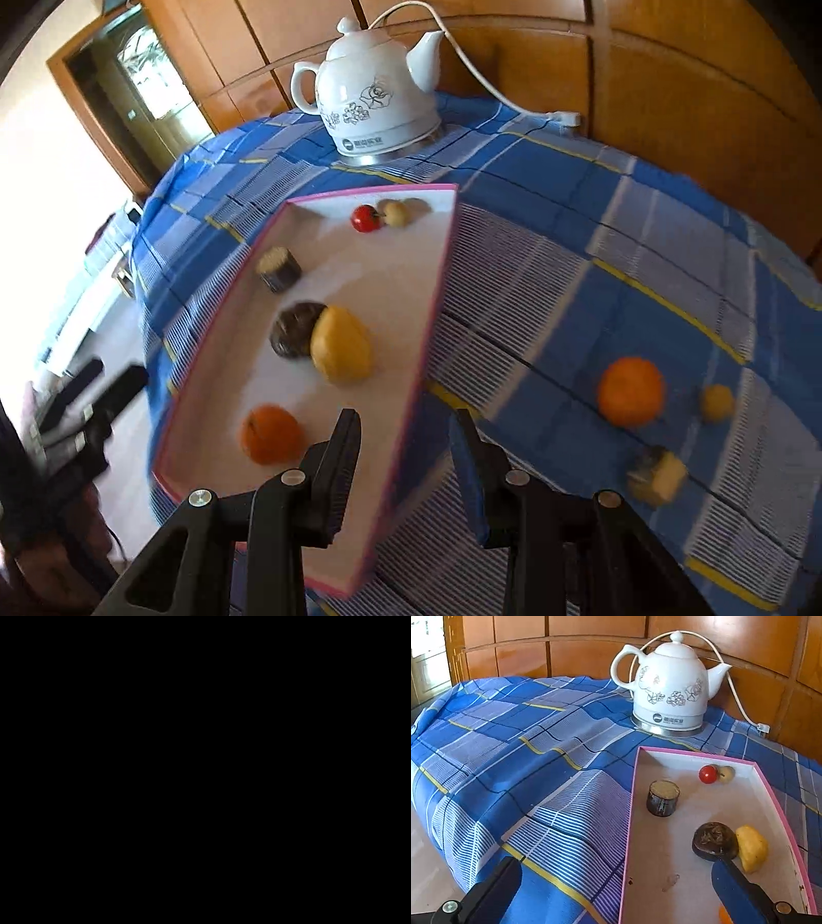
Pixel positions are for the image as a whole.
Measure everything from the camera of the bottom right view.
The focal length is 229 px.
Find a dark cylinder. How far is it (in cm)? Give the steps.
Location: (662, 798)
Opposite edges: (657, 816), (667, 780)
Size in the image = √((667 − 657)² + (816 − 780)²) = 37 px
Physical size ≈ 4.2 cm
Distance = focal length × physical size / size in the image = 229 × 4.2 / 37 = 26.0 cm
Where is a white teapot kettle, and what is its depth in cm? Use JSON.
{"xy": [668, 696], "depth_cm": 36.2}
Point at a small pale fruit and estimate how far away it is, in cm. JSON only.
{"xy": [726, 774], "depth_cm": 29.4}
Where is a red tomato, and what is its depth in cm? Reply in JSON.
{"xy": [708, 774], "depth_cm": 28.6}
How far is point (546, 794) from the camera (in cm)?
27.9
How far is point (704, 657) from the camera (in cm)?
45.7
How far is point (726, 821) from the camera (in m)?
0.252
